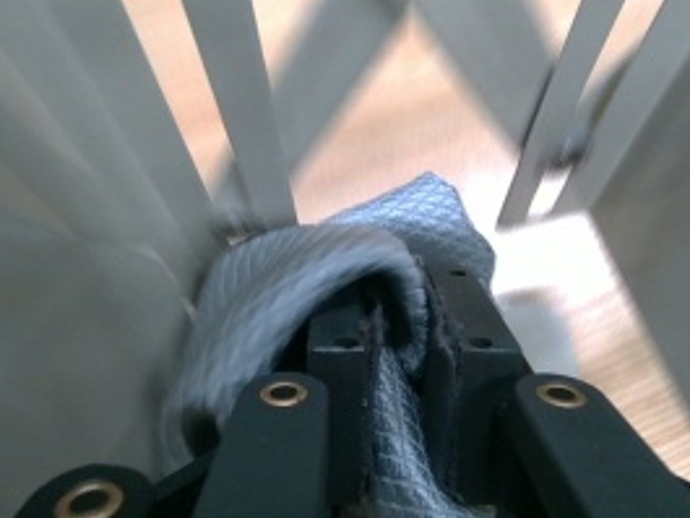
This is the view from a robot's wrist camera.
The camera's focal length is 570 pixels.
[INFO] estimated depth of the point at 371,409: 0.085 m.
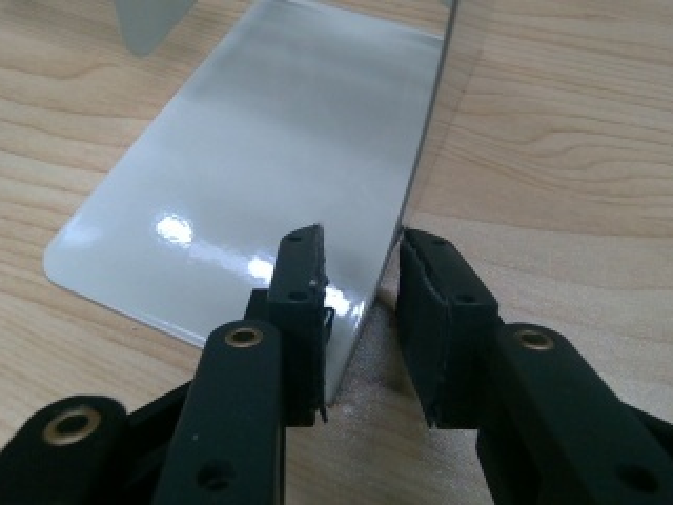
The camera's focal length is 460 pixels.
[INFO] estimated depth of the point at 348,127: 0.144 m.
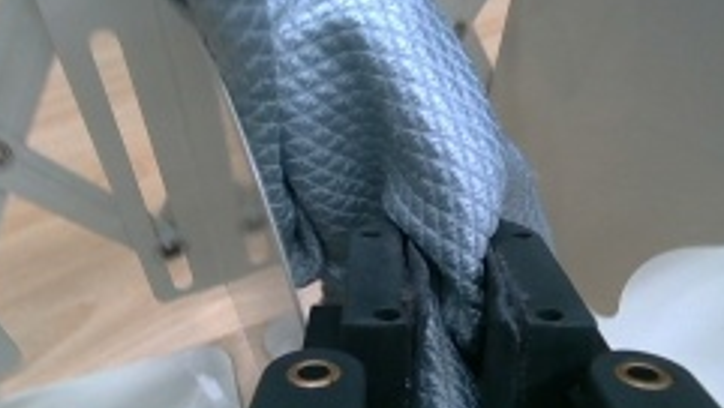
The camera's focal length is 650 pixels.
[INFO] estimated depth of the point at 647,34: 0.155 m.
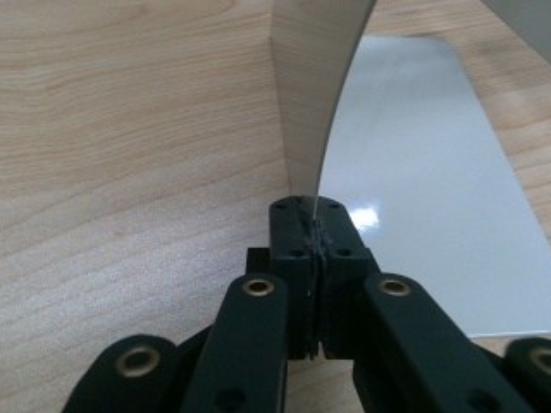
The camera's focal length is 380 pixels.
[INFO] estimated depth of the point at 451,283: 0.115 m.
